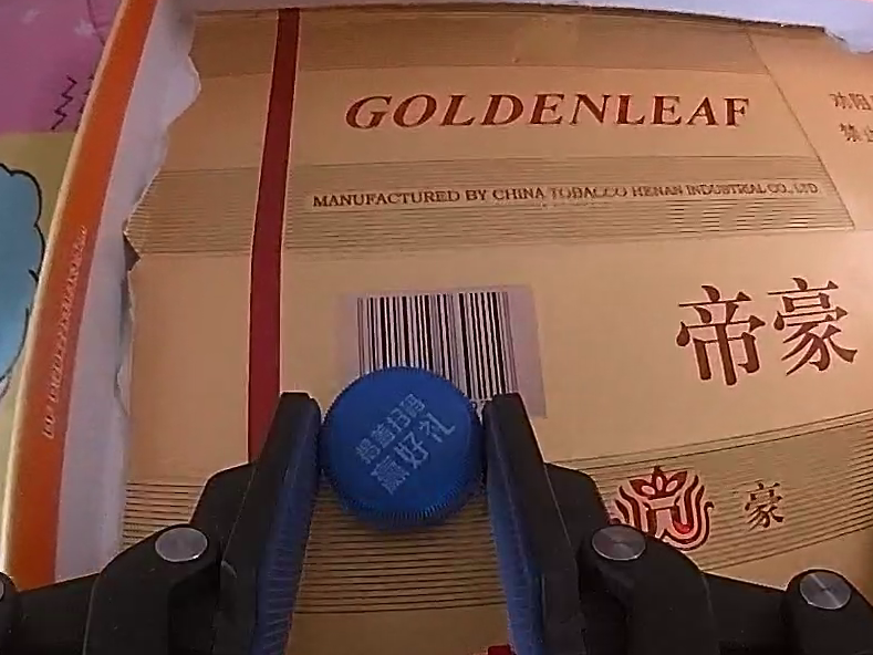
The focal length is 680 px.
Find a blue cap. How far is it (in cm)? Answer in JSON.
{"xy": [403, 445], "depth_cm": 11.4}
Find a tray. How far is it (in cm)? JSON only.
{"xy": [64, 253], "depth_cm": 12.0}
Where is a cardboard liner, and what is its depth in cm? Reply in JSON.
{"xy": [640, 253], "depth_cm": 14.8}
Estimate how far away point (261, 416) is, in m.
0.127
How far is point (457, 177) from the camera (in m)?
0.161
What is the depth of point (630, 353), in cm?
13.6
